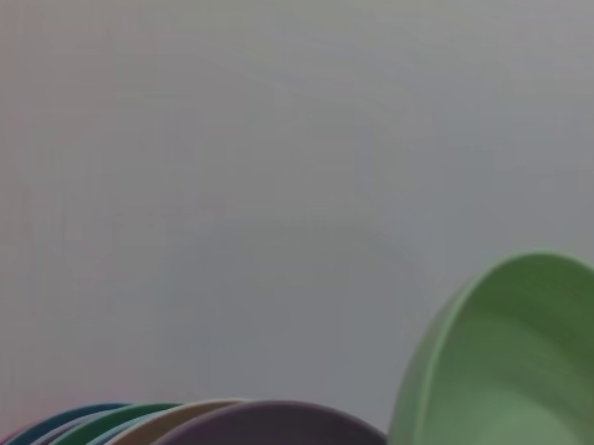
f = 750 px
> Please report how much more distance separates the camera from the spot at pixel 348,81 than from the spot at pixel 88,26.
9.4 centimetres
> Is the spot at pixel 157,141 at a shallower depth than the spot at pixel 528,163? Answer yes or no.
yes
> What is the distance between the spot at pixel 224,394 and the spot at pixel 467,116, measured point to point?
32.7 centimetres
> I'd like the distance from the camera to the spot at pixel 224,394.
52.2 centimetres
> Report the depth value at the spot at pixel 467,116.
67.2 centimetres
